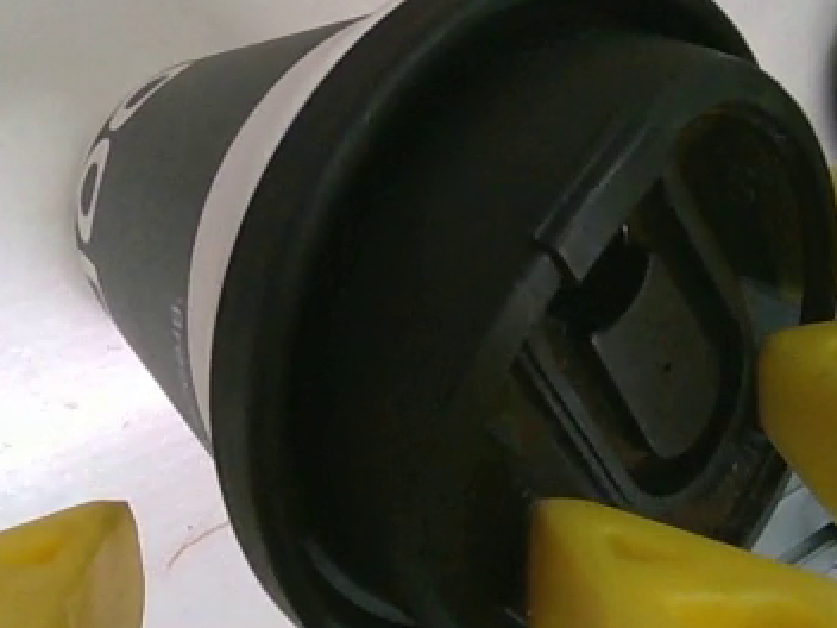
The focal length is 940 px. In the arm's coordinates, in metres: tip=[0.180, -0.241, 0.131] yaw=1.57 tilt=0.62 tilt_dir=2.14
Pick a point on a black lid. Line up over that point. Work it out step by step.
Black lid: pixel (507, 348)
Going straight down, the gripper lands at: (333, 549)
Gap right in the image ≈ 0.008 m
Gap up in the image ≈ 0.023 m
Image right, in the arm's axes = (cos(yaw), sin(yaw)) = (cos(1.57), sin(1.57)) = (0.001, 1.000)
Image up, in the arm's axes = (-sin(yaw), cos(yaw)) = (-1.000, 0.001)
Move = gap right · image right + gap up · image up = 0.008 · (0.001, 1.000) + 0.023 · (-1.000, 0.001) = (-0.023, 0.008) m
Goal = tip + move = (0.180, -0.241) + (-0.023, 0.008) = (0.157, -0.233) m
Distance to move = √((-0.023)² + 0.008²) = 0.024 m
Already lined up (within 0.02 m)? 0.024 ≥ 0.02, so no
